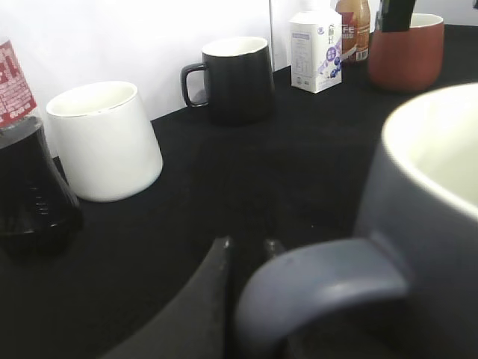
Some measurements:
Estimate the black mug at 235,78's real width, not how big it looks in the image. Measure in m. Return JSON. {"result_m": 0.110}
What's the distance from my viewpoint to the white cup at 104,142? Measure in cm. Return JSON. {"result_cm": 31.0}
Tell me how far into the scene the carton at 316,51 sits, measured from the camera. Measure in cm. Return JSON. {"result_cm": 47.5}
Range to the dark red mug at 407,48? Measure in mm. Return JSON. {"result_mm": 439}
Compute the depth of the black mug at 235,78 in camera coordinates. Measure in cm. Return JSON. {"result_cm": 41.9}
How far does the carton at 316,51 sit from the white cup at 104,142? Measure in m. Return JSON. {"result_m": 0.298}
